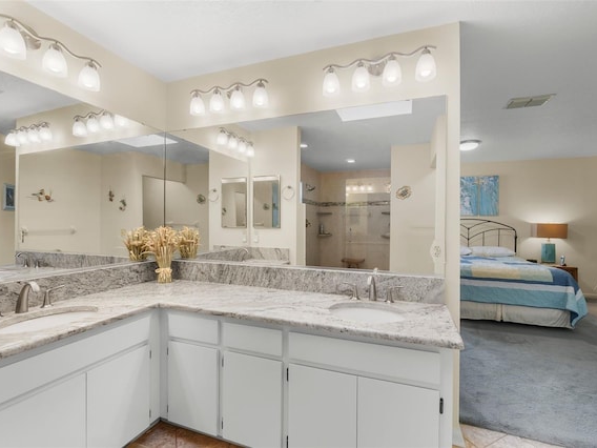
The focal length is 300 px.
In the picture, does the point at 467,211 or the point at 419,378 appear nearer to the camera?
the point at 419,378

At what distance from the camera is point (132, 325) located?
173cm

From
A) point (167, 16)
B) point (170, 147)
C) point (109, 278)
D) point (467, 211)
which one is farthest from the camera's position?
point (467, 211)

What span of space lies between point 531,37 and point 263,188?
2052 mm

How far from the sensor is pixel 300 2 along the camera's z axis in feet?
5.58

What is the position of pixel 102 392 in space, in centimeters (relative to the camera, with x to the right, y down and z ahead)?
(-101, 87, 158)

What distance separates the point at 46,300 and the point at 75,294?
213 millimetres

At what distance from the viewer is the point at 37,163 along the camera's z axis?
1858 mm

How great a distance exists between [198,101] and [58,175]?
113 centimetres

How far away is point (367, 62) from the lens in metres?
1.96

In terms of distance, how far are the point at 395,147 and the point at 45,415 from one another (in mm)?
2312

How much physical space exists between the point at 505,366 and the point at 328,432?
2.21 meters

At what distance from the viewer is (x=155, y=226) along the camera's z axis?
2.60 meters

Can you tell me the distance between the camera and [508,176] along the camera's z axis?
5.56 m

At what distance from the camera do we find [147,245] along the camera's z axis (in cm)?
240

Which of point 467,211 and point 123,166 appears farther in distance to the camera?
point 467,211

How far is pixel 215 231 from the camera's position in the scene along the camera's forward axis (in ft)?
8.40

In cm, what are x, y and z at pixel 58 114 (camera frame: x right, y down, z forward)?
(-153, -70, 195)

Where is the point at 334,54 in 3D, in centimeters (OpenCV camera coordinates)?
(26, -119, 209)

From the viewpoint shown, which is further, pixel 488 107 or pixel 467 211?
pixel 467 211

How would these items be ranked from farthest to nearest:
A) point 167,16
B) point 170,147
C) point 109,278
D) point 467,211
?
point 467,211
point 170,147
point 109,278
point 167,16

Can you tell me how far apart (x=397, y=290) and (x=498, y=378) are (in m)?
1.59

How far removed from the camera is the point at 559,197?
533cm
